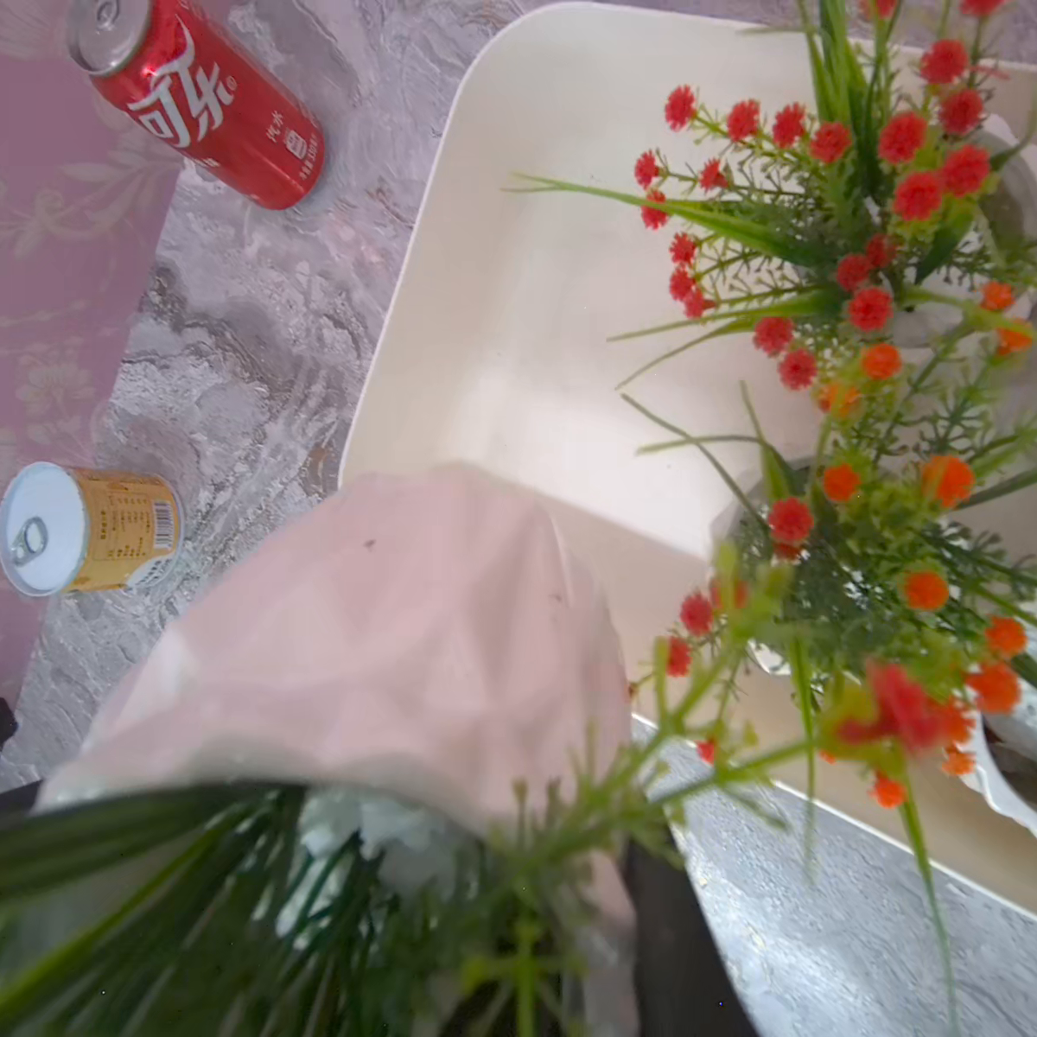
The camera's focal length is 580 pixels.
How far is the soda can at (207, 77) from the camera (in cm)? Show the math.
Real size ≈ 6.0 cm
Endpoints: (155, 135), (236, 46)
Apparent size = √((236 − 155)² + (135 − 46)²) = 120 px
Depth = focal length × real size ÷ apparent size = 580 × 6.0 ÷ 120 = 29.0 cm
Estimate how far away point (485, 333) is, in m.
0.33
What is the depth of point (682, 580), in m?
0.30
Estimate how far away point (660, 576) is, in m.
0.30
